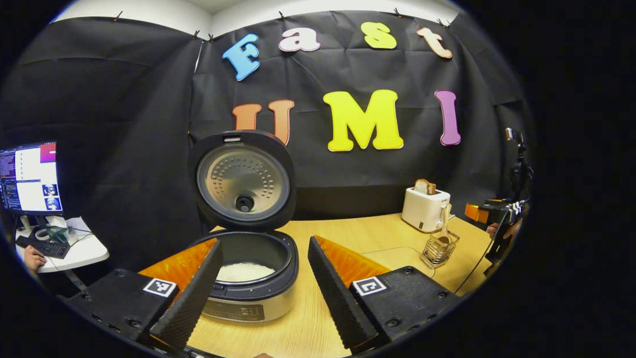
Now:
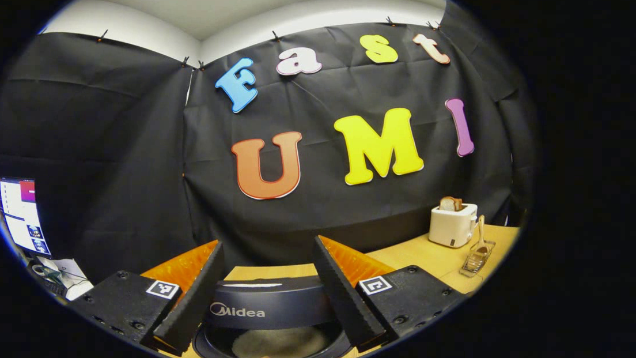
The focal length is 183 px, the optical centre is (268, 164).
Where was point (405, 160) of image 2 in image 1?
[385, 137]
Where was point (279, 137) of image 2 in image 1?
[274, 104]
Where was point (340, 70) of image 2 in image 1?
[337, 51]
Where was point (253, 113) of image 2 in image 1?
[254, 82]
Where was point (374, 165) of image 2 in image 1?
[355, 137]
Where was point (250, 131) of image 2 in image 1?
[250, 97]
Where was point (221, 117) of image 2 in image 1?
[225, 83]
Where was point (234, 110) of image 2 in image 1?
[238, 78]
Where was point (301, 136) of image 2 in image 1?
[293, 105]
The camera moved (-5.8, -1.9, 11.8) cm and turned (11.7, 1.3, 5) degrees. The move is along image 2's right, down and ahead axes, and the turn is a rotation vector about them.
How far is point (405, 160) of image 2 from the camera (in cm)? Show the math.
Same point in image 1: (385, 137)
Lens distortion: too large to triangulate
Depth by eye ≈ 56.0 cm
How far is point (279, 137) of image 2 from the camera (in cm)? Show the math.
Same point in image 1: (274, 104)
Lens distortion: too large to triangulate
Depth by eye ≈ 77.7 cm
